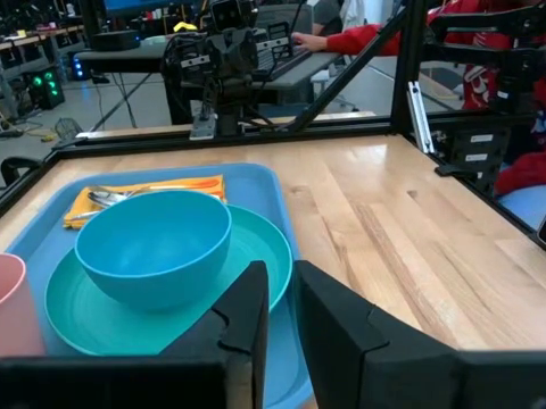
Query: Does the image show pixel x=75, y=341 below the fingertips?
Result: Yes
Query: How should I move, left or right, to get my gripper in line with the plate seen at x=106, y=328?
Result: Left
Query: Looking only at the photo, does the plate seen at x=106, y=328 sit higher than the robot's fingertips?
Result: No
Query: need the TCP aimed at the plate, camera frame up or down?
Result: Down
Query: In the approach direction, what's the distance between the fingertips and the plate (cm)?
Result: 18.7 cm
